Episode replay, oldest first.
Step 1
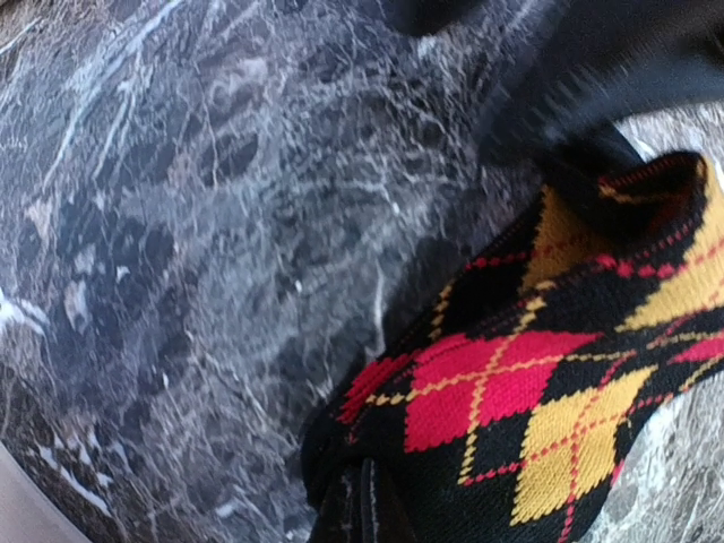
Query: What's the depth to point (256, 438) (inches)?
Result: 4.1
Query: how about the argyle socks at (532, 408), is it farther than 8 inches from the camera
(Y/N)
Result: N
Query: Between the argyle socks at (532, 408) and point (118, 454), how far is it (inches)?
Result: 5.1
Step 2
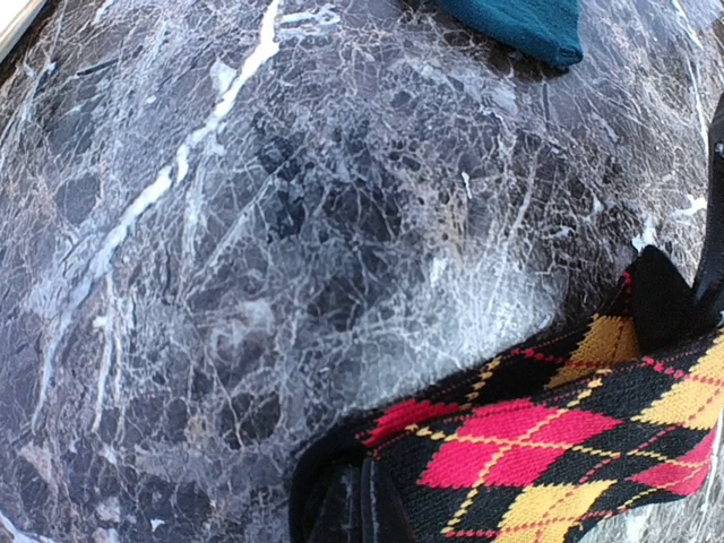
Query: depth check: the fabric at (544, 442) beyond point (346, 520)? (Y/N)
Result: Y
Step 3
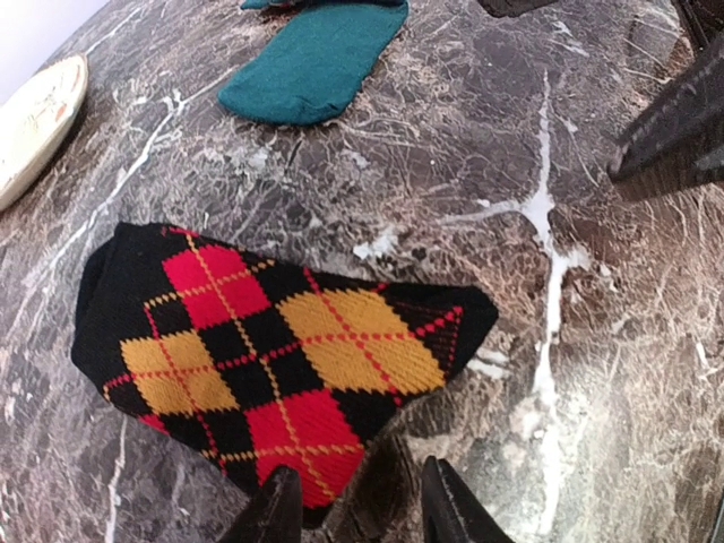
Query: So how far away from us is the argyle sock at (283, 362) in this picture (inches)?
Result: 4.7
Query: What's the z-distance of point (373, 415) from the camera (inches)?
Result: 4.0
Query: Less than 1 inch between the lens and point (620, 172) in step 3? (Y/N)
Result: N
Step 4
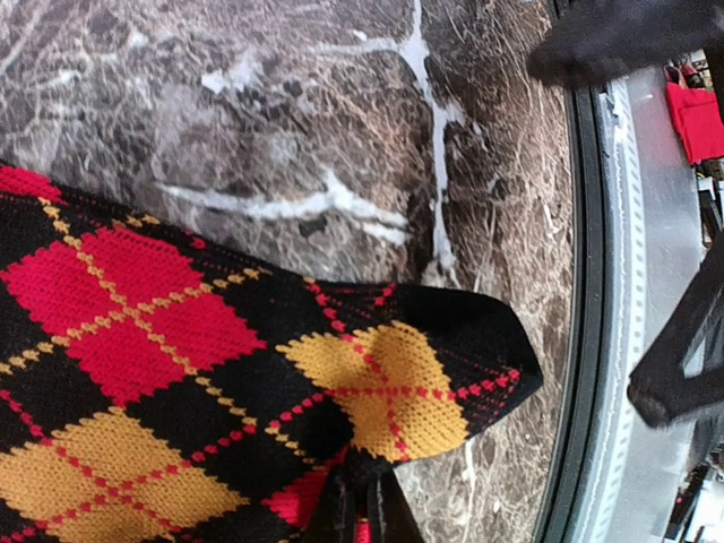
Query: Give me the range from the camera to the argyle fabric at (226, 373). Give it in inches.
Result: 3.0
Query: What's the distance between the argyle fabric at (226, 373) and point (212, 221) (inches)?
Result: 1.4
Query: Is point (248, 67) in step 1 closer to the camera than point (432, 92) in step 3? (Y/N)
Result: Y
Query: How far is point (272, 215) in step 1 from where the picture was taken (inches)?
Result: 4.1
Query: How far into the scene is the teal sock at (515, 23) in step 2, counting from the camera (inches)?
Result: 4.4
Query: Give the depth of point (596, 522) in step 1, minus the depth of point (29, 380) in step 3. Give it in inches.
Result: -2.2
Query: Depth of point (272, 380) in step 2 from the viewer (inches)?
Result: 4.0
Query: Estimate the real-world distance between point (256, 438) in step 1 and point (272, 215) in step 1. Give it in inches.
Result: 2.5
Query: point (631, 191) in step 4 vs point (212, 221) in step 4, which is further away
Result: point (631, 191) in step 4
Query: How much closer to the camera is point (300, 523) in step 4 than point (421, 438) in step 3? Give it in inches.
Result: 1.6
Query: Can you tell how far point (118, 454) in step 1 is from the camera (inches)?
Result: 4.1
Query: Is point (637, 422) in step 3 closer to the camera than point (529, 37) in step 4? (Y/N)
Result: Y
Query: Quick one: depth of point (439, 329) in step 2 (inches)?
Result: 4.3
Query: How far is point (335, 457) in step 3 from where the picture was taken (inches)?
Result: 3.8
